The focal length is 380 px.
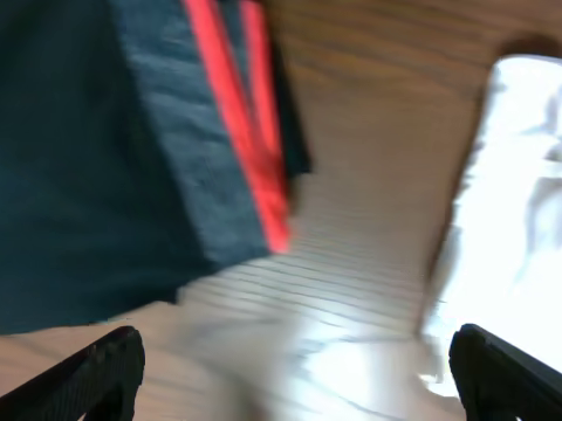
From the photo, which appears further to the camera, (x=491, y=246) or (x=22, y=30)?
(x=491, y=246)

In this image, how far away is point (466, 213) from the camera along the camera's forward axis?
268 mm

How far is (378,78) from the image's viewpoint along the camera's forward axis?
0.840ft

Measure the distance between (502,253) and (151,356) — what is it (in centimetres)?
28.6

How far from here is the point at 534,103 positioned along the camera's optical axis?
24.8 cm

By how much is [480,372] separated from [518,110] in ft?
0.761

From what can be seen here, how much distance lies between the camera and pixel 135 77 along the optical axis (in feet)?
0.637

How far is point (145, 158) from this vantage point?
0.199 m

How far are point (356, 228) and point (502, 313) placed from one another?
0.131 meters

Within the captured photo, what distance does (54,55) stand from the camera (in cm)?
19.0

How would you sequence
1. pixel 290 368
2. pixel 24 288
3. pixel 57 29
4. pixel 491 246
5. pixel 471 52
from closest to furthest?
1. pixel 57 29
2. pixel 24 288
3. pixel 471 52
4. pixel 491 246
5. pixel 290 368

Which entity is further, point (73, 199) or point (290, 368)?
point (290, 368)

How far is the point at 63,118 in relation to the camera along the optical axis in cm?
19.0

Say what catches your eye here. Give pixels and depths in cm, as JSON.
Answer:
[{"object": "black shorts", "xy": [26, 176], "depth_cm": 19.3}, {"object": "grey-red waistband", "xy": [231, 129], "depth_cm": 21.0}]

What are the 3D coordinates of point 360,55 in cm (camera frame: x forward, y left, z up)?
(25.4, -5.4, 10.5)

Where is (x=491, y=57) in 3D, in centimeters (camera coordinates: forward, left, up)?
(24.6, -14.1, 10.2)

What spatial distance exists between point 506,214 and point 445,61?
0.117 m

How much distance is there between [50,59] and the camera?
0.621 ft
